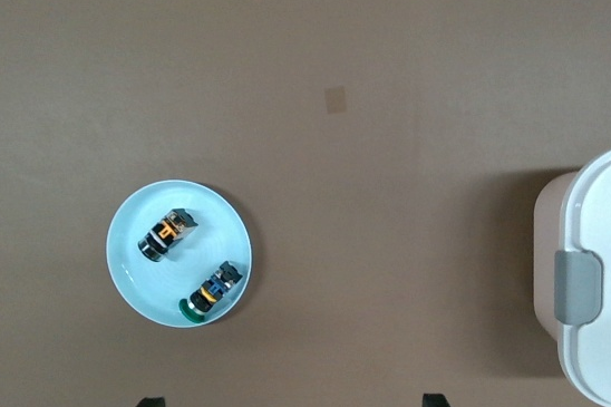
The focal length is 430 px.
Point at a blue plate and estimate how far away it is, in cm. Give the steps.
Pixel: (151, 286)
Endpoints: (178, 181), (178, 327)
Size in pixels = 327 - 181 = 146 px
Physical size ~ 18.4 cm
Depth = focal length * physical size / size in pixels = 430 * 18.4 / 146 = 54.2 cm
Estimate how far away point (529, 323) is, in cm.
53.0
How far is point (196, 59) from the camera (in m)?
0.519
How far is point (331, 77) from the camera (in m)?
0.511
